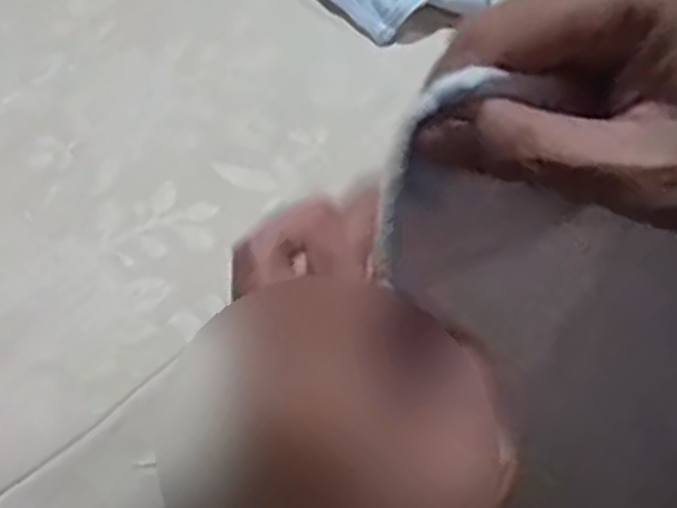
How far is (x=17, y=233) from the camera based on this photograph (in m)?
0.476

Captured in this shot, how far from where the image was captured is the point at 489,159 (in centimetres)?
22.9

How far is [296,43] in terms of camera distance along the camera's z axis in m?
0.549

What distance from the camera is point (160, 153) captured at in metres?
0.507

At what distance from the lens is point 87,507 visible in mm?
412

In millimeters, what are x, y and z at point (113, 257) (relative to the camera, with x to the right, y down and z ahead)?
(-122, 2, 470)

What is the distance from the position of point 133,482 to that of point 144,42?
28.3 centimetres

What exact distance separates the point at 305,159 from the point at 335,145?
19 mm

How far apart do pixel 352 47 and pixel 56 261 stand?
21.9cm

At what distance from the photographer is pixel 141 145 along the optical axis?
509 millimetres

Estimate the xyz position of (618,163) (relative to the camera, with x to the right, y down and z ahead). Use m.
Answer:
(0.067, -0.023, 0.226)

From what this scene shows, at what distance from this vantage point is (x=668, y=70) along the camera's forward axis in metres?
0.223

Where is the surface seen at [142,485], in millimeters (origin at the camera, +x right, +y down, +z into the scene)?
(-92, 107, 410)

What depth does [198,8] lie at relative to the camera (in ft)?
1.867

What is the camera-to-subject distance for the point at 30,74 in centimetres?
54.1

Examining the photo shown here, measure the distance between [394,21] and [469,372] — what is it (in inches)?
13.09
